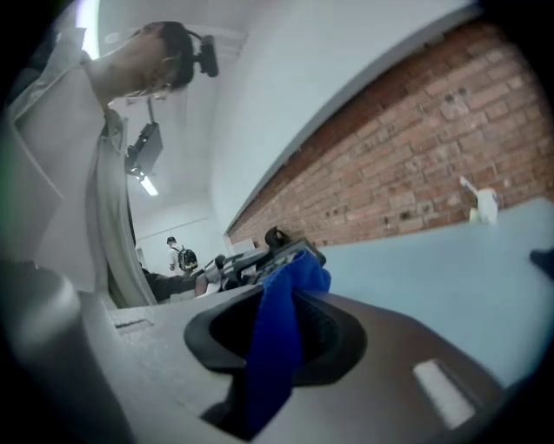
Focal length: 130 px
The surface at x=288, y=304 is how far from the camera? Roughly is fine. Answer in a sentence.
The z-distance from the camera to the surface at x=288, y=304 is 9cm.
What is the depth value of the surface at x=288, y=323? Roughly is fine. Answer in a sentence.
The distance between the lens and the surface at x=288, y=323 is 8cm.
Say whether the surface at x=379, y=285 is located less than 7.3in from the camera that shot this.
No
